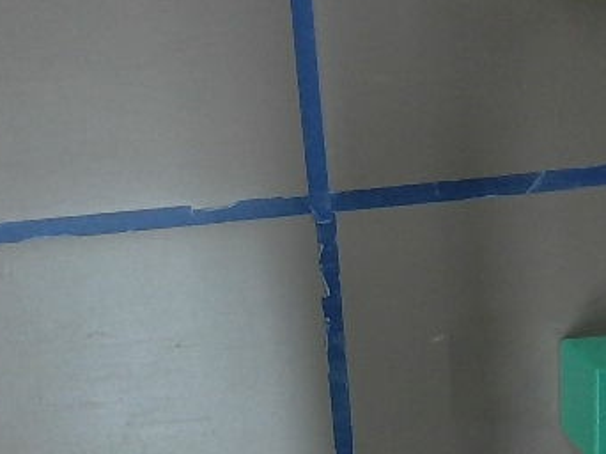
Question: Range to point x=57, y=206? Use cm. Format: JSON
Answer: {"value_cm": 39.5}

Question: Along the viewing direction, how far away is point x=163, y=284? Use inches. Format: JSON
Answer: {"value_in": 15.8}

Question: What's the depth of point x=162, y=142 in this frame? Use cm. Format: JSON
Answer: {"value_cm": 39.2}

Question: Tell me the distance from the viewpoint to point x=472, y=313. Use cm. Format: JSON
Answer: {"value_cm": 40.9}

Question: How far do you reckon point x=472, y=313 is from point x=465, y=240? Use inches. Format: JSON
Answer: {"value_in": 1.5}

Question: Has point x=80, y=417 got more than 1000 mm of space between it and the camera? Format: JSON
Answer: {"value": false}

